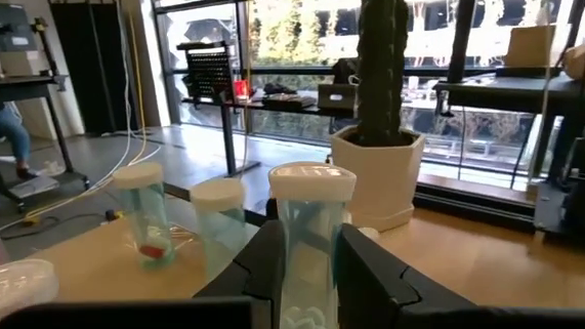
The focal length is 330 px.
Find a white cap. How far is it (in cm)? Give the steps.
Position in the image: (305, 180)
Edges: (269, 180), (354, 182)
Apparent size = sqrt((354 - 269)^2 + (182 - 180)^2) = 85 px
Physical size ≈ 2.4 cm
Distance from the camera = focal length * physical size / apparent size = 330 * 2.4 / 85 = 9.3 cm
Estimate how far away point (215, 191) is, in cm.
16.2
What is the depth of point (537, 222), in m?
0.481
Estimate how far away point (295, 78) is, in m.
3.567
